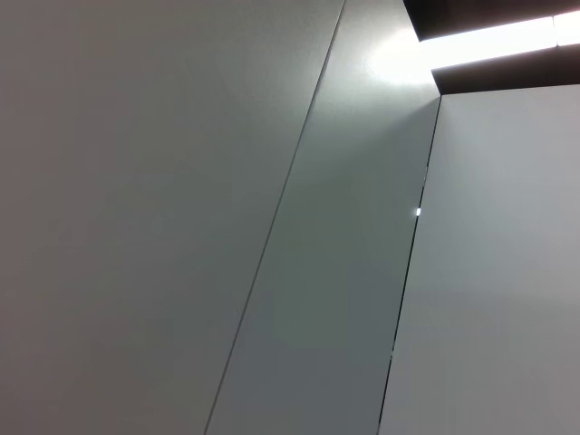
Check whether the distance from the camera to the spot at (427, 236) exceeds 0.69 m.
Yes
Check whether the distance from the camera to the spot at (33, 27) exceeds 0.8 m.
No
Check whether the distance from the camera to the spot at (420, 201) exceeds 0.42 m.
Yes
